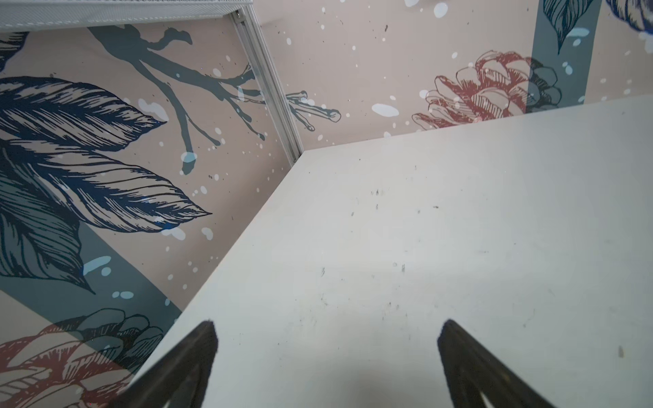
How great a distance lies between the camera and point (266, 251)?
1.178 feet

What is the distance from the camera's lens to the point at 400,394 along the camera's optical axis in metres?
0.179

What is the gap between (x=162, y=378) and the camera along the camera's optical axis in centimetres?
6.6

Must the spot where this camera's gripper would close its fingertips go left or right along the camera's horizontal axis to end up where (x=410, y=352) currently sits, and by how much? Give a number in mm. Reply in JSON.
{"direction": "right", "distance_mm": 74}

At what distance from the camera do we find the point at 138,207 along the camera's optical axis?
335mm

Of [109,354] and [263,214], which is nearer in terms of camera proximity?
[109,354]

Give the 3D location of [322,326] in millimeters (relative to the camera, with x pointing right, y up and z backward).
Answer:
(-2, -125, -239)

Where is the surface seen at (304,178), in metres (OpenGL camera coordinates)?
(-0.047, 0.043, -0.516)

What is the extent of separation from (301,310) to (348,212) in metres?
0.164

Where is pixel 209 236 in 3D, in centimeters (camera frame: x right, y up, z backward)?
(-21.9, -6.6, -43.5)

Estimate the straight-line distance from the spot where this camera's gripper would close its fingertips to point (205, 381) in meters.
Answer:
0.047

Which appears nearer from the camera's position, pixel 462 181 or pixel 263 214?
pixel 462 181

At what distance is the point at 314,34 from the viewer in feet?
1.711

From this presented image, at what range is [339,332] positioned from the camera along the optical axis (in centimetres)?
23.0

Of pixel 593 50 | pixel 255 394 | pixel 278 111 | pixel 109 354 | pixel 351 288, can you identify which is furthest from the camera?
pixel 278 111

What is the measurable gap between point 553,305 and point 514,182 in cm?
17.3

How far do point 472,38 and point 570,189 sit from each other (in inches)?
12.90

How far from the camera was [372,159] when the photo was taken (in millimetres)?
488

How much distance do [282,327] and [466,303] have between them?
7.40 inches

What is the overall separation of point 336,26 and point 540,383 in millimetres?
597

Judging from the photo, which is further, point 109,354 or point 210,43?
point 210,43

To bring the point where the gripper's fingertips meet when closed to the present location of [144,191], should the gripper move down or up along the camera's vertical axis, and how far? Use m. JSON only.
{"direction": "up", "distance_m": 0.061}

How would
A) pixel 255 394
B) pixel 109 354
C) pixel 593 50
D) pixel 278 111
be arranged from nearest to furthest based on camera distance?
1. pixel 255 394
2. pixel 109 354
3. pixel 593 50
4. pixel 278 111

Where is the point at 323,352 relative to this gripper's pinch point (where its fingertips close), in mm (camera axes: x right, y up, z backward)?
(-1, -87, -126)

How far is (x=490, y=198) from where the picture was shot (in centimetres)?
30.5

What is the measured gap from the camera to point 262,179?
22.71 inches

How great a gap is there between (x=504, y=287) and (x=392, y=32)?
0.483m
